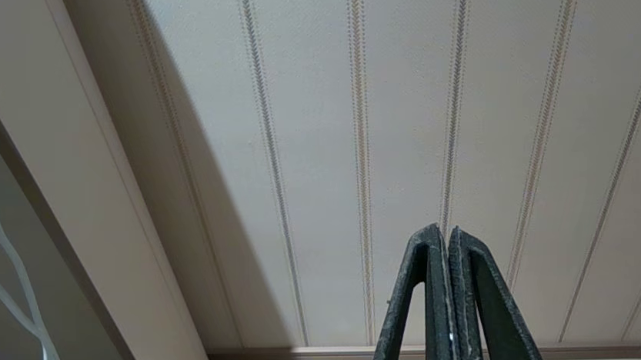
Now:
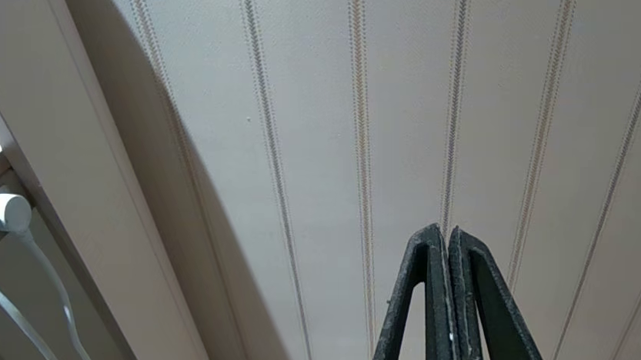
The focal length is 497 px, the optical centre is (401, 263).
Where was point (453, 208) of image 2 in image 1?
[462, 114]
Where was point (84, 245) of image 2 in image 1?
[16, 116]
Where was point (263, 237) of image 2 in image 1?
[244, 152]
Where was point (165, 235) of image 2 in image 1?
[133, 150]
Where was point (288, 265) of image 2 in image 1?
[273, 189]
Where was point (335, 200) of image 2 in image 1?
[326, 104]
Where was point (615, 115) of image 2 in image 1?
out of view
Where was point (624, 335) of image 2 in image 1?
out of view
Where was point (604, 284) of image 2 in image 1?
[631, 211]
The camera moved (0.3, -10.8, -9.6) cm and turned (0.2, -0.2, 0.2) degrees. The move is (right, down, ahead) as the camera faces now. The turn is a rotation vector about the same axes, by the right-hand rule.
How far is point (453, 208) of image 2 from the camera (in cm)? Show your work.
In image 1: (462, 114)
Lens distortion: small
Corrected for the turn = (462, 114) rotated by (-0.2, 0.2, -0.2) degrees = (463, 116)
Parallax in y = 116 − 208 = -92 px
Pixels from centre = 116 − 263 = -147 px
Depth = (focal length × move down − pixels from centre × move ahead) / parallax = (497 × (-10.8) − (-147) × (-9.6)) / (-92) = (-5367.6 − 1411.2) / (-92) = -6778.8 / (-92) = 73.7 cm
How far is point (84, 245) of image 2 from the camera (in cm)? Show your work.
In image 1: (16, 116)
Lens distortion: small
Corrected for the turn = (16, 116) rotated by (-0.2, 0.2, -0.2) degrees = (19, 120)
Parallax in y = 120 − 245 = -125 px
Pixels from centre = 120 − 263 = -143 px
Depth = (focal length × move down − pixels from centre × move ahead) / parallax = (497 × (-10.8) − (-143) × (-9.6)) / (-125) = (-5367.6 − 1372.8) / (-125) = -6740.4 / (-125) = 53.9 cm
